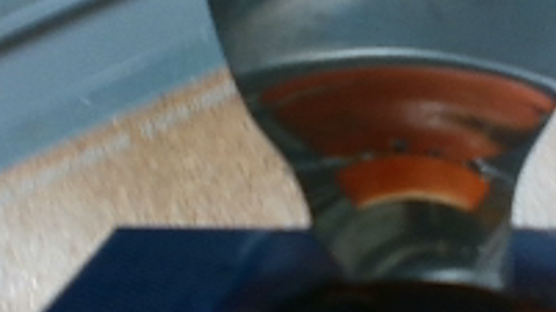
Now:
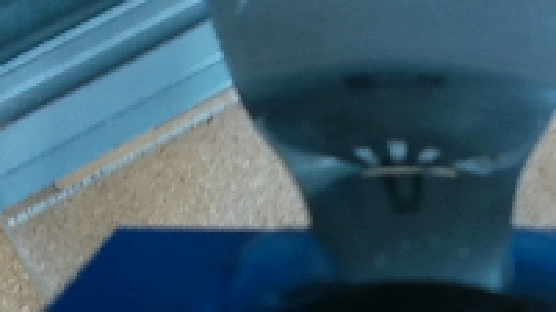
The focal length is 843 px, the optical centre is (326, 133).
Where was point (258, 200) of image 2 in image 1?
[188, 188]
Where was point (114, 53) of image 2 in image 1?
out of view
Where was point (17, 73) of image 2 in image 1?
out of view
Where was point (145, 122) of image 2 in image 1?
out of view
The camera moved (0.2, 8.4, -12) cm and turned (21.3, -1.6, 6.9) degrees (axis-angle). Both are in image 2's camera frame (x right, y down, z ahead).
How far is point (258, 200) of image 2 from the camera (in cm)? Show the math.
Same point in image 1: (188, 188)
Lens distortion: small
With the camera's turn undone = (188, 188) rotated by (-21.3, 1.6, -6.9) degrees = (228, 542)
Shift in y = 542 − 200 = 342 px
Pixels from centre = 542 − 133 = 409 px
Depth = (focal length × move down − pixels from centre × move ahead) / shift = (843 × 8.4 − 409 × (-12)) / 342 = (7081.2 − (-4908)) / 342 = 11989.2 / 342 = 35.1 cm
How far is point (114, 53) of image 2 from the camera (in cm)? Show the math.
Same point in image 1: out of view, so can't triangulate
Depth by eye ≈ 28.3 cm
